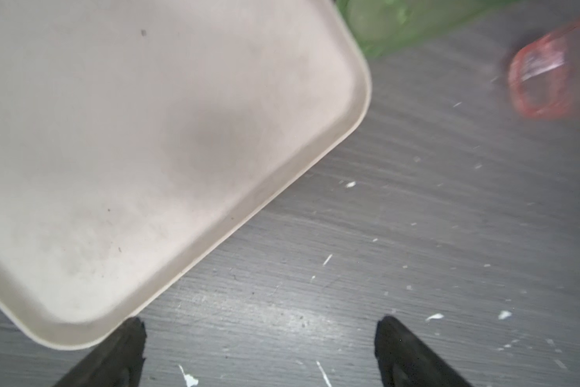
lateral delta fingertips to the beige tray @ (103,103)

3.8 in left

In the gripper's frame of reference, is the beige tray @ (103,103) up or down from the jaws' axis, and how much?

2.2 in up

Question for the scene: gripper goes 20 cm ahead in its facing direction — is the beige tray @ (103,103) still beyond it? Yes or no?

no

